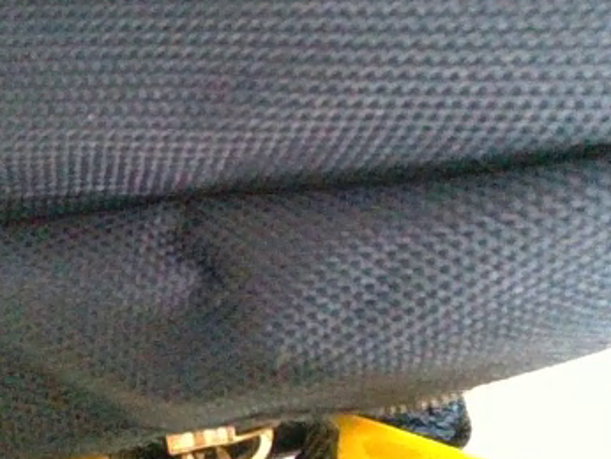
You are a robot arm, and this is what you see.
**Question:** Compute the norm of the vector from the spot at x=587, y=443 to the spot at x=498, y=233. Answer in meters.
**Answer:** 0.21m

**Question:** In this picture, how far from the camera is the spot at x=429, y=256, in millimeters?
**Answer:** 64mm

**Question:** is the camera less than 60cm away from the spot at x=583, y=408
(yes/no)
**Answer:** Yes

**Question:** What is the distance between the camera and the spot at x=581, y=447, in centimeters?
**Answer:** 24cm

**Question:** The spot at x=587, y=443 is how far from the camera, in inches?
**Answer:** 10in

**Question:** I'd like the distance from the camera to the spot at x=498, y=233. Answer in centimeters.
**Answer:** 6cm

